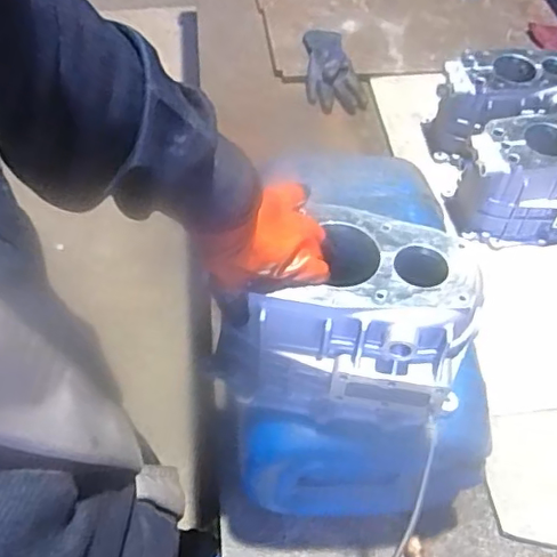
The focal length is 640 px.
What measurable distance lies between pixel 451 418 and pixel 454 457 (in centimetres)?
4.7

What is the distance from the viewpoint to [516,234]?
42.65 inches

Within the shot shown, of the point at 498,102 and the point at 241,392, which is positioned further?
the point at 498,102

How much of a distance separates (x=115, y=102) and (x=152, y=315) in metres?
1.162

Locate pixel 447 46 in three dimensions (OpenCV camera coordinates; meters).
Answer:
(0.363, -0.494, 1.395)

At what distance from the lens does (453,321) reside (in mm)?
556

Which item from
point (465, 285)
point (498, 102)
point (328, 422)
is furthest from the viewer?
point (498, 102)

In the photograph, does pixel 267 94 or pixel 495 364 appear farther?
pixel 267 94

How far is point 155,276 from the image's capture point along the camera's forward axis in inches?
60.84

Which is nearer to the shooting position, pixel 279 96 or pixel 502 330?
pixel 502 330

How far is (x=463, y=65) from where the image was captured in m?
1.138

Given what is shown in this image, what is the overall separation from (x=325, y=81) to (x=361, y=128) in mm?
130

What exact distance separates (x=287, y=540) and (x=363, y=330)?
0.401m

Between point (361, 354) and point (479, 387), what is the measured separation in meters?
0.192

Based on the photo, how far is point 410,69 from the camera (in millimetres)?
1382

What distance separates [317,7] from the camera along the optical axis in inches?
59.06

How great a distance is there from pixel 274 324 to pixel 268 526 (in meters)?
0.388

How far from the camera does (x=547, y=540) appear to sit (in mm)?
796

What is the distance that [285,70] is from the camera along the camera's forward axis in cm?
138.8

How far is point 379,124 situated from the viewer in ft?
4.401

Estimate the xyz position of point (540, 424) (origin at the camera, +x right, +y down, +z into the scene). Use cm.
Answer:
(37.7, 20.9, 89.3)

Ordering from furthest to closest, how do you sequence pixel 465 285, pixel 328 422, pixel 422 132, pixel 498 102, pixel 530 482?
pixel 422 132 → pixel 498 102 → pixel 530 482 → pixel 328 422 → pixel 465 285

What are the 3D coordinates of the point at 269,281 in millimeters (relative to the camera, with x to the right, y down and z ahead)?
(-7, 3, 555)
